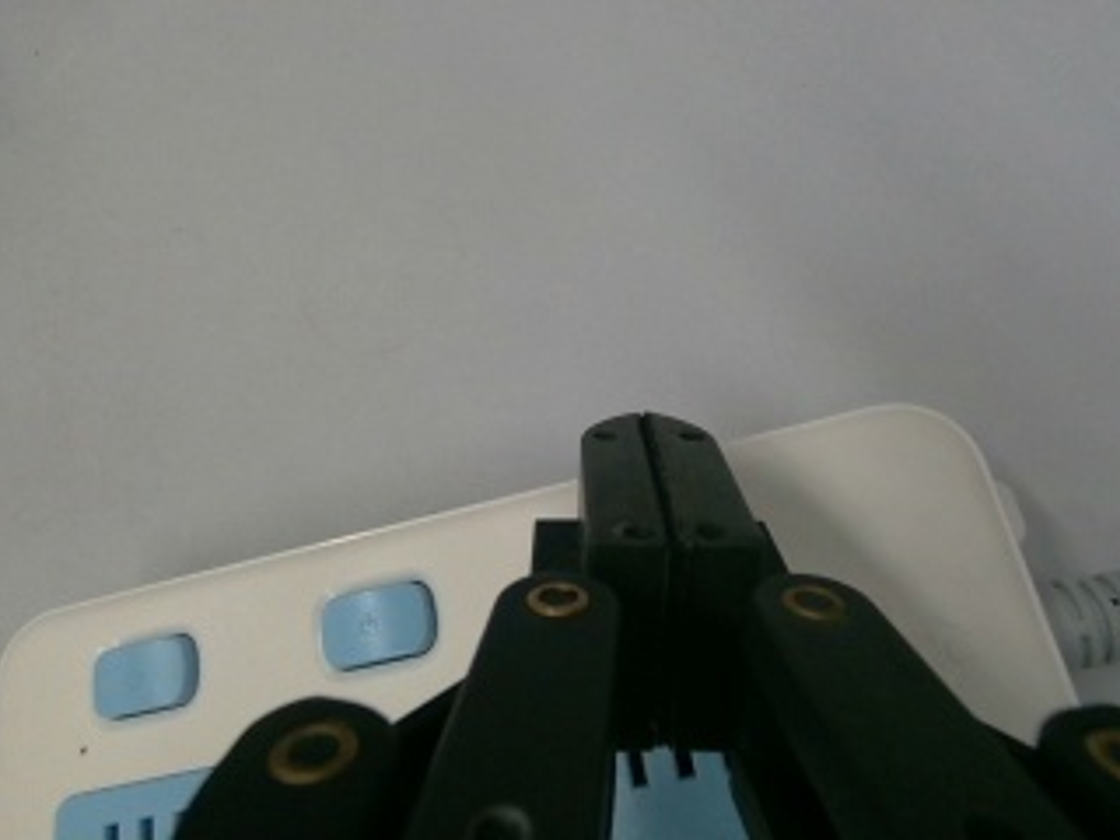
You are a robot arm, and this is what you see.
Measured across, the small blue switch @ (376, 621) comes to 1 centimetre.
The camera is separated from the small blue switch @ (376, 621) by 12 centimetres.
